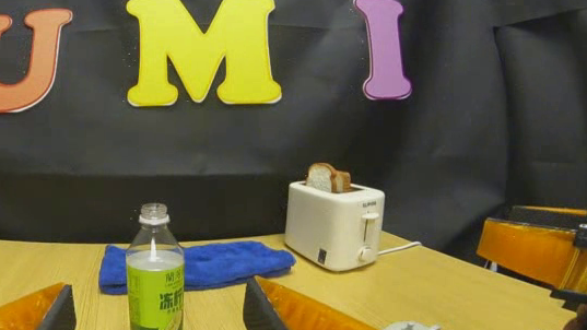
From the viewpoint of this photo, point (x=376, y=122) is 0.834 meters away.
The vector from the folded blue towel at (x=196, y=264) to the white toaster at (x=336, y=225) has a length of 0.244 meters.
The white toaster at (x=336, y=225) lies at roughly 0.587 meters from the camera.
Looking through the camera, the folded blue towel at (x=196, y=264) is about 0.546 meters away.
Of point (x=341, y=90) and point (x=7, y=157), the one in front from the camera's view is point (x=7, y=157).
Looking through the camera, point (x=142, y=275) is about 0.278 meters away.
